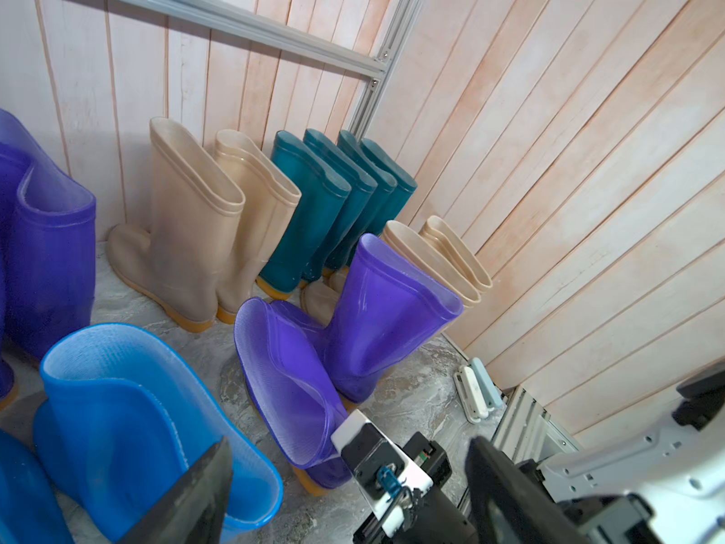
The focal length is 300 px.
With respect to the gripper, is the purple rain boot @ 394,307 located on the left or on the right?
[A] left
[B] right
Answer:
B
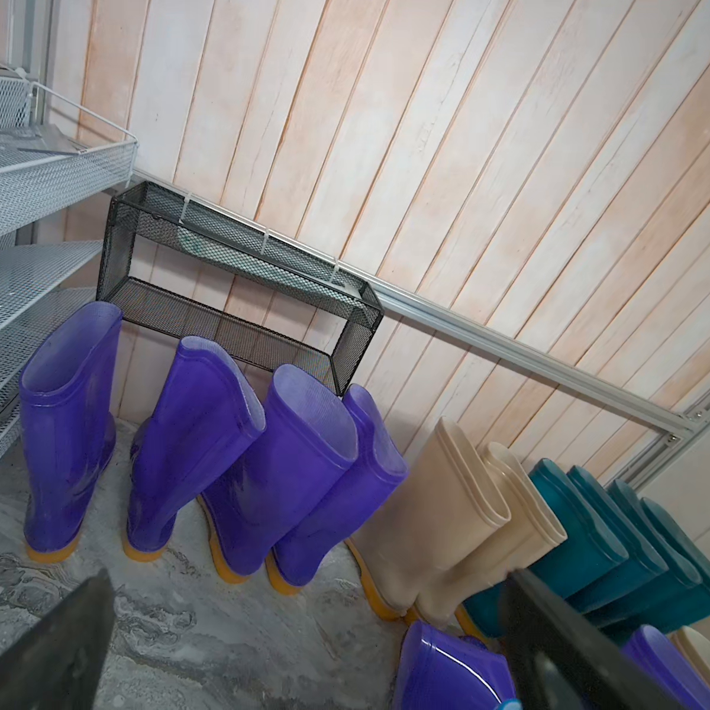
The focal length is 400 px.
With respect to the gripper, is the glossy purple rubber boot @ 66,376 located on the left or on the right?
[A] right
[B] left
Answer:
B
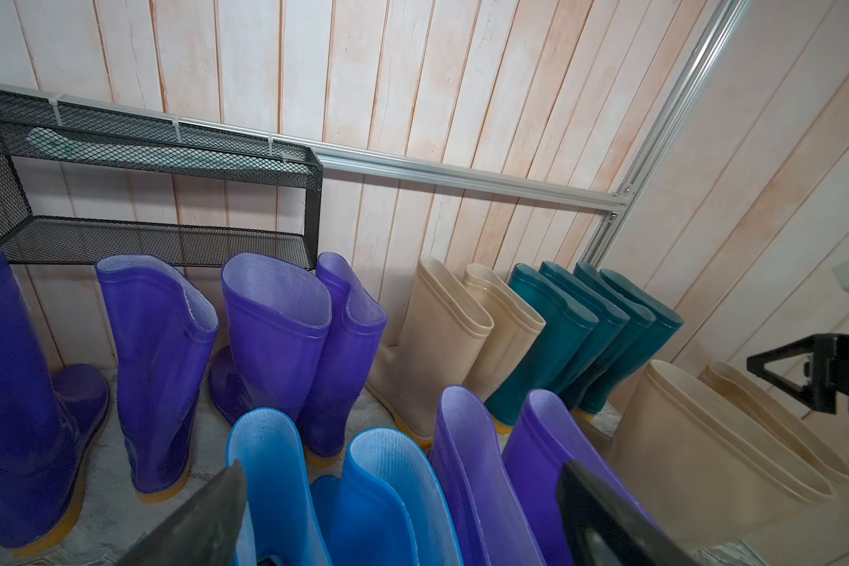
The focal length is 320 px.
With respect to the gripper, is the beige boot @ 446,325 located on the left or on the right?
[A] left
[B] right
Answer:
B
